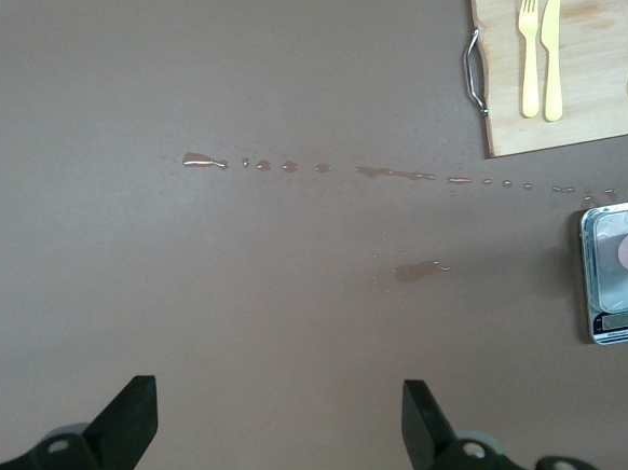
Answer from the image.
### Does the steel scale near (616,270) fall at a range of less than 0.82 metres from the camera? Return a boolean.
True

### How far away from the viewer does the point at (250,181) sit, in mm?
592 millimetres, roughly.

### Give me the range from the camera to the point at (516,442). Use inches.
It's 25.4 inches away.

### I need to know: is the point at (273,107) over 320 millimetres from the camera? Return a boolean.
True

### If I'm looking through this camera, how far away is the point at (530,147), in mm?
I'd say 586 millimetres.

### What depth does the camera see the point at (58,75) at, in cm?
Somewhere near 56.8 centimetres.

